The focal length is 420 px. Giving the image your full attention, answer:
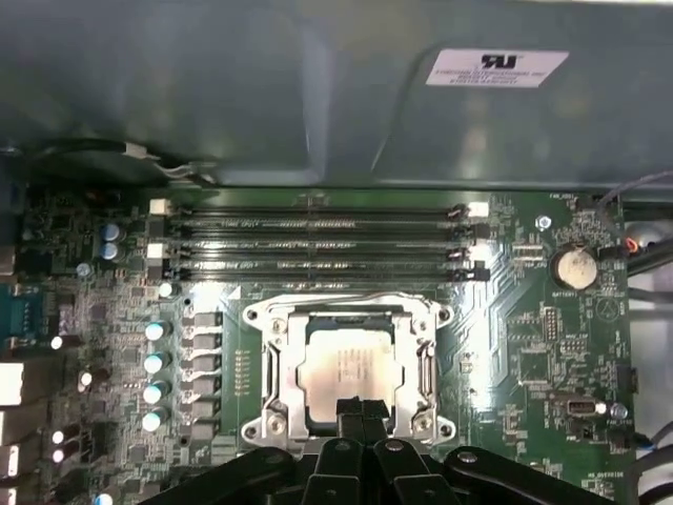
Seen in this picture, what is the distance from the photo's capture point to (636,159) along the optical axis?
17.1cm

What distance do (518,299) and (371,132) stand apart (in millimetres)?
123

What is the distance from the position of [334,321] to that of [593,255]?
0.443 ft

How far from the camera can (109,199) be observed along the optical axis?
0.207m

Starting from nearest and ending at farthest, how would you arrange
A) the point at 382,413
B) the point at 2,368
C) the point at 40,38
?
the point at 40,38 → the point at 382,413 → the point at 2,368

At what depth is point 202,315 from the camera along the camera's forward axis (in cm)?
19.8

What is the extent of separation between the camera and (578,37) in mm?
90

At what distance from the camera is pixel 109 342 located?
202mm

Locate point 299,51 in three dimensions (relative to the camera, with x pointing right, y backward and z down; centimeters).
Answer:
(-0.9, -9.9, -4.9)

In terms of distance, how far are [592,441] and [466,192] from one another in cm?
14.0

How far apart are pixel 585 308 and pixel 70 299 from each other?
0.259m

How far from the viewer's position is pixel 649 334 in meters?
0.226

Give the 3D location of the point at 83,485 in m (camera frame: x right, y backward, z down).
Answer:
(-0.120, -0.195, 0.108)

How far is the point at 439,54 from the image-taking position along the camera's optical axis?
0.097m

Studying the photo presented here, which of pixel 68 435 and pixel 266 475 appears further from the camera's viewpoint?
pixel 68 435

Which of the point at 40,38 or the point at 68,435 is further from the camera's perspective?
the point at 68,435

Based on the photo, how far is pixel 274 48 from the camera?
0.324 ft
